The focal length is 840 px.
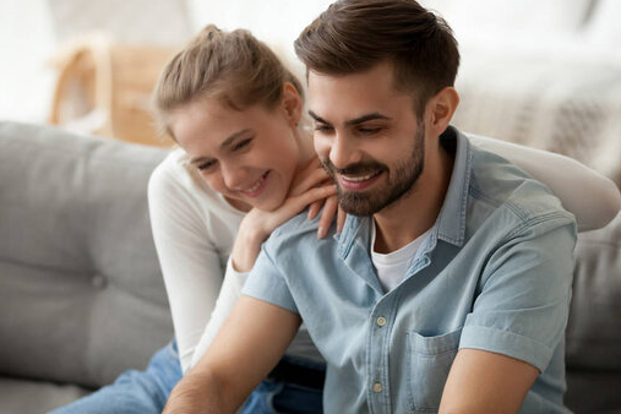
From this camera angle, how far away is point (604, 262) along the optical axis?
4.92 feet

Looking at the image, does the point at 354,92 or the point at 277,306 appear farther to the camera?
the point at 277,306

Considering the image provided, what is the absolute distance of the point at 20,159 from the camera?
185 centimetres

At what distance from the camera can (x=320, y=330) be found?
1.34 metres

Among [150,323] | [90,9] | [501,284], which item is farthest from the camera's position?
[90,9]

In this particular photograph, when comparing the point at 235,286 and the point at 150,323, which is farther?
the point at 150,323

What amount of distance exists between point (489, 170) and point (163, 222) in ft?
2.05

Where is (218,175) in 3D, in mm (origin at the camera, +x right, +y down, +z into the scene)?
(-158, -54, 1443)

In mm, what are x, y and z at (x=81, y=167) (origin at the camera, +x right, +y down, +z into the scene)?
(-502, -87, 1829)

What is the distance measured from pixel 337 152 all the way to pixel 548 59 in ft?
9.63

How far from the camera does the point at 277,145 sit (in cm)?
144

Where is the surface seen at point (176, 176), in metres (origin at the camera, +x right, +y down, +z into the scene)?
(-0.25, -0.06, 1.57)

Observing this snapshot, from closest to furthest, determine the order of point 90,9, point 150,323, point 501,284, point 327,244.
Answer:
point 501,284
point 327,244
point 150,323
point 90,9

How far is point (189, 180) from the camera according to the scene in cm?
155

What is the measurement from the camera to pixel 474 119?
3.44 m

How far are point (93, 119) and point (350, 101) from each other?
2.33m

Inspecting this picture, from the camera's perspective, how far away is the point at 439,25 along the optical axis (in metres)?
1.18

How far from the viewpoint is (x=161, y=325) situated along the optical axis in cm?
178

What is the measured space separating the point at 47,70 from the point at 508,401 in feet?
10.5

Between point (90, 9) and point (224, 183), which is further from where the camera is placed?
point (90, 9)

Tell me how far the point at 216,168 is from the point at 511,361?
0.61 m

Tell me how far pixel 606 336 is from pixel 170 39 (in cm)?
289

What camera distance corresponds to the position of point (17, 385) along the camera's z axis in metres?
1.86
